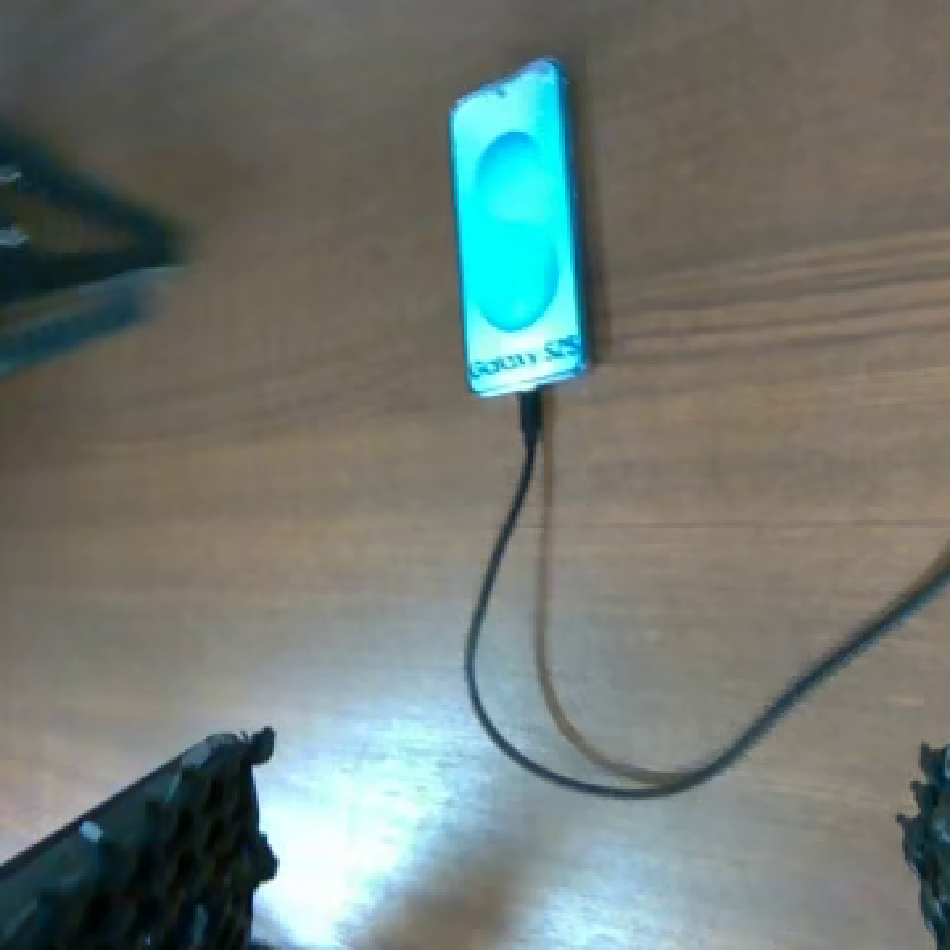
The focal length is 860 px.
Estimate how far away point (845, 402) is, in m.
0.322
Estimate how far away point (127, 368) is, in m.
0.608
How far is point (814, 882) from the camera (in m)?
0.323
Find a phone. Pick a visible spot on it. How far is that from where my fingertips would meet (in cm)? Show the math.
Where the fingertips would meet: at (576, 786), depth ≈ 9.5 cm
Phone: at (513, 146), depth ≈ 40.6 cm
Ahead = object depth - fingertip depth = 40.6 - 9.5 = 31.1 cm
Right of the fingertips ≈ -3.1 cm
Down from the fingertips ≈ -18.9 cm
Straight-line distance = √(ahead² + right² + down²) = √(31.1² + (-3.1)² + (-18.9)²) = 36.5 cm
